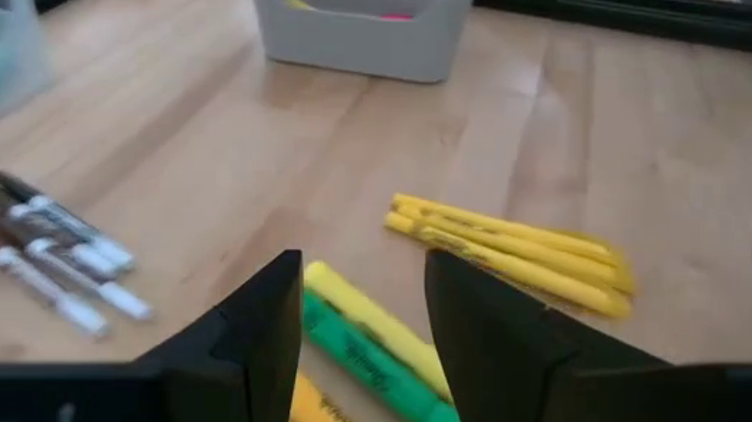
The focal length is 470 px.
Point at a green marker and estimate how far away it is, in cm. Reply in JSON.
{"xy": [365, 359], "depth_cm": 21.8}
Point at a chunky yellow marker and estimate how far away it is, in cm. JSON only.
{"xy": [394, 334], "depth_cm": 22.8}
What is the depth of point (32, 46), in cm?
39.2
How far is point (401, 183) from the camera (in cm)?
32.6
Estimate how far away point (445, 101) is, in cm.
39.9
